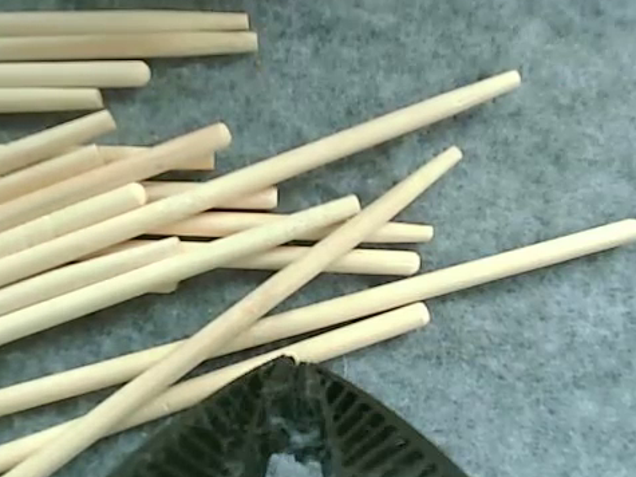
What is the true 3D distance from the spot at (414, 311) to the spot at (28, 339)?
Answer: roughly 0.086 m
Camera-to-spot at (593, 417) range?
Answer: Maybe 0.141 m.
Is it the case that the spot at (248, 105) lies farther from the camera than the spot at (275, 377)? True or false?
Answer: true
From the camera, how far is the spot at (308, 263)?
Answer: The camera is 0.135 m from the spot at (308, 263).
how far away is the spot at (414, 311) from the camera in this shot
Answer: The spot at (414, 311) sits about 0.139 m away.
How far off is the spot at (42, 241) from the spot at (308, 263)?
Answer: My estimate is 0.057 m.
Please give distance of the spot at (275, 377) from the spot at (593, 417).
Answer: roughly 0.079 m
